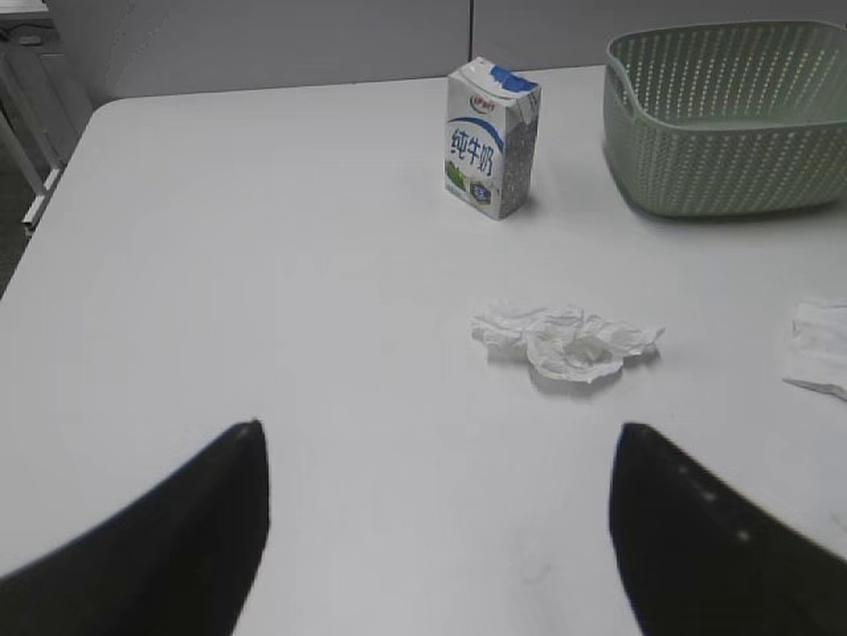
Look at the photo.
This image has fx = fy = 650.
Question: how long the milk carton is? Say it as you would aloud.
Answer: four inches

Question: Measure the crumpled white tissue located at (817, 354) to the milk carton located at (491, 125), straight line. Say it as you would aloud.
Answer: eleven inches

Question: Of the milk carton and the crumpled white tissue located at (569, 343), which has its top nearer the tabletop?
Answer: the crumpled white tissue

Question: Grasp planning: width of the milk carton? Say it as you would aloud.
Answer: three inches

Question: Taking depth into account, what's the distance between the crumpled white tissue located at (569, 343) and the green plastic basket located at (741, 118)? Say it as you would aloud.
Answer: thirteen inches

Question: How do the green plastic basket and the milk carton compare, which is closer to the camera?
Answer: the milk carton

